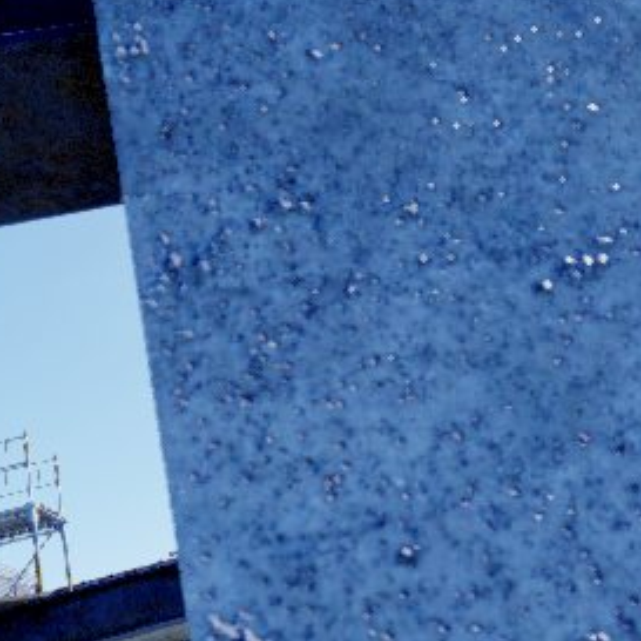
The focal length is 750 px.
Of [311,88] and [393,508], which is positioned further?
[311,88]

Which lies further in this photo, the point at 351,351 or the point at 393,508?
the point at 351,351

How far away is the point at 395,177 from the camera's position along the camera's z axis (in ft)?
2.25

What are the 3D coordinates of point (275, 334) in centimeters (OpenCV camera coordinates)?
(-3, 1, 62)

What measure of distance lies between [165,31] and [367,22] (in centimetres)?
20

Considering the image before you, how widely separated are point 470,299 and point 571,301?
0.29ft

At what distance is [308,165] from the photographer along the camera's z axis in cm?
69

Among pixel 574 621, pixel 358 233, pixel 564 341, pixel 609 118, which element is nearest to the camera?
pixel 574 621

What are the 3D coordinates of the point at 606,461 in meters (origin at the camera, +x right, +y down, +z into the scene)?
(0.22, 0.11, 0.56)

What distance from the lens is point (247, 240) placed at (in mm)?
662

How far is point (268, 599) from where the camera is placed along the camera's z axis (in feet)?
1.74

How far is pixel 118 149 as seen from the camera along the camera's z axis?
712 mm

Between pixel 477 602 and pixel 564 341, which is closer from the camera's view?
pixel 477 602

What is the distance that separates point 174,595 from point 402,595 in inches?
216

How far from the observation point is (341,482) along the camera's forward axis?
0.56 metres

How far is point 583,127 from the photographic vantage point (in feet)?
2.30

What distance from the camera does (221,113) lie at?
0.73 meters

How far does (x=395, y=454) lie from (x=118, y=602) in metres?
5.59

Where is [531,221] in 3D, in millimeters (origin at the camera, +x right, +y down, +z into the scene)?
(192, -88, 657)

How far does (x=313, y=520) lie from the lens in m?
0.55

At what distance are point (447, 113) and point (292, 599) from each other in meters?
0.46

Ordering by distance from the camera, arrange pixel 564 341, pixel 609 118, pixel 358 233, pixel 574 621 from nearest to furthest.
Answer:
1. pixel 574 621
2. pixel 564 341
3. pixel 358 233
4. pixel 609 118

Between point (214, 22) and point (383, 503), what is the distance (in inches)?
20.0
